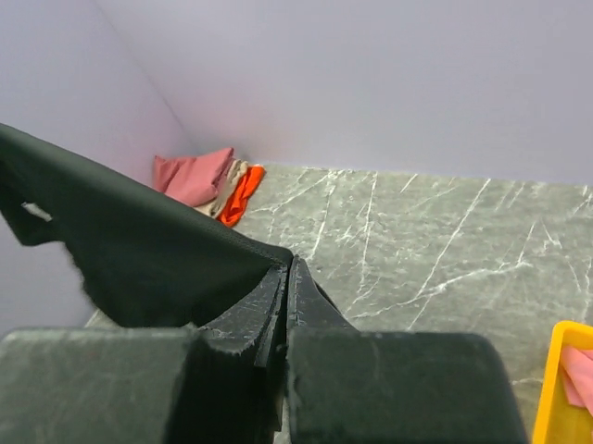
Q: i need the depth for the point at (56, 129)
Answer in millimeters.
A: Around 784 mm.
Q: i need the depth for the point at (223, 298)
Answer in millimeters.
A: Around 167 mm.
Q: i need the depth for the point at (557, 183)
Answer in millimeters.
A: Around 679 mm.
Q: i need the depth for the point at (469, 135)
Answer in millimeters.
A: Around 690 mm.
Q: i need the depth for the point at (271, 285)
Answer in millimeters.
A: Around 108 mm.
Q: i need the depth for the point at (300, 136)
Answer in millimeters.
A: Around 889 mm.
